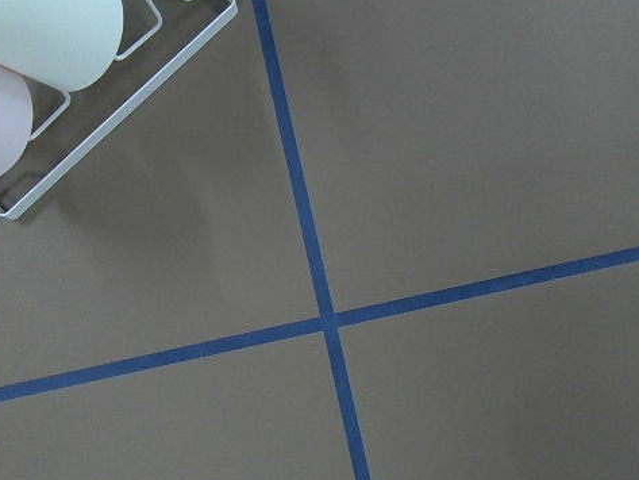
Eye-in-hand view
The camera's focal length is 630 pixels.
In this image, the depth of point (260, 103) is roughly 46.0 centimeters.
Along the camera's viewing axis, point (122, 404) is 42.9 centimeters out.
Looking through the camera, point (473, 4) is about 46.7 centimeters away.
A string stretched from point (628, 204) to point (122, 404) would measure 37.9 centimeters.
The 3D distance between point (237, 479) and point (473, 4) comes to 37.7 centimeters.
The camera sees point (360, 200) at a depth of 44.6 centimeters.
